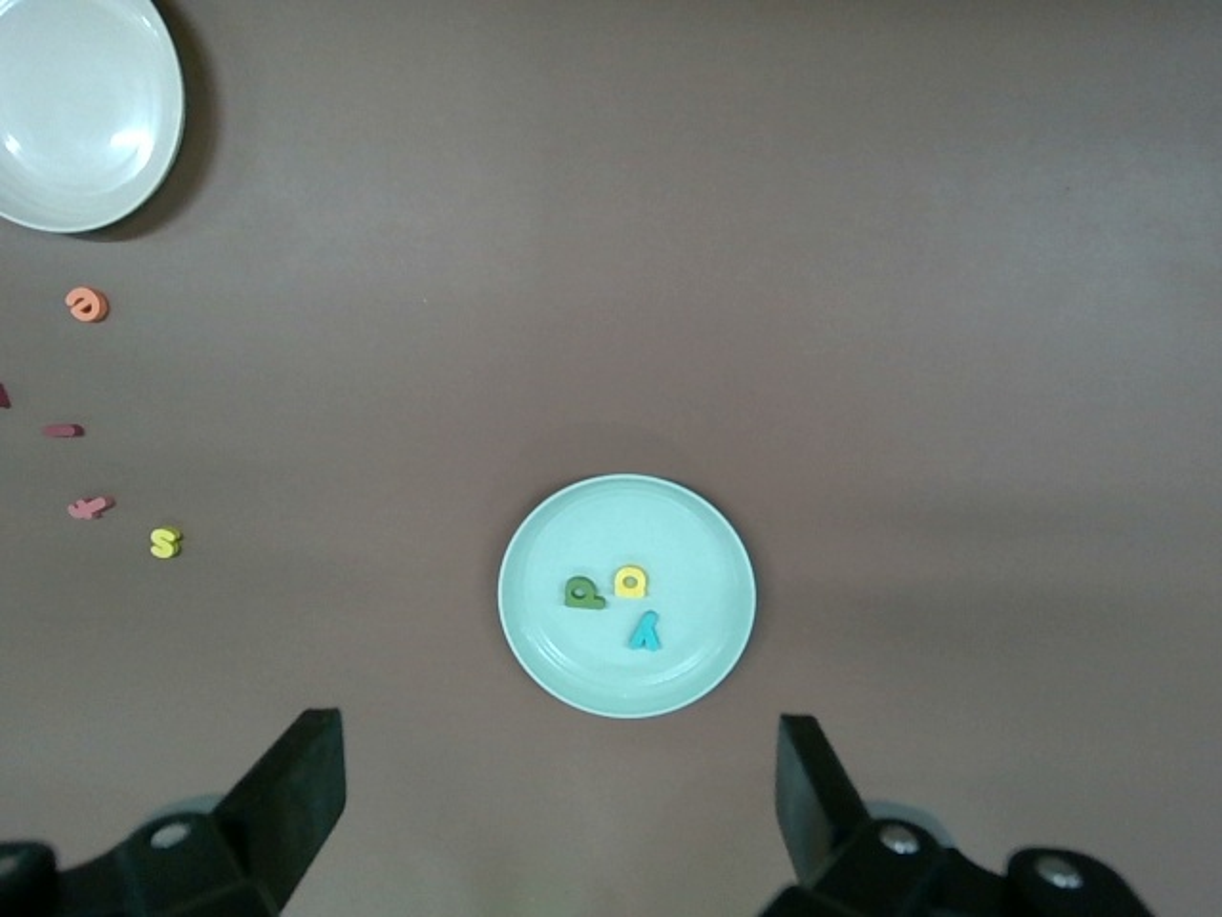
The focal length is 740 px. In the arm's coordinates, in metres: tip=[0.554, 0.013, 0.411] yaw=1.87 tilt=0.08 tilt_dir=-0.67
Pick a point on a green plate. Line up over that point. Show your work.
Green plate: at (711, 574)
Going straight down, the gripper lands at: (632, 451)
Offset right in the picture: about 0.061 m
Offset up in the picture: about -0.096 m
Picture right, in the arm's axes = (cos(yaw), sin(yaw)) = (cos(1.87), sin(1.87)) = (-0.295, 0.956)
Picture up, in the arm's axes = (-sin(yaw), cos(yaw)) = (-0.956, -0.295)
Move = offset right * picture right + offset up * picture up = 0.061 * (-0.295, 0.956) + (-0.096) * (-0.956, -0.295) = (0.074, 0.087) m
Goal = tip + move = (0.554, 0.013) + (0.074, 0.087) = (0.628, 0.100) m
Length of the move = sqrt(0.074^2 + 0.087^2) = 0.114 m
Lined up before the move (within 0.02 m)? 0.114 >= 0.02, so no
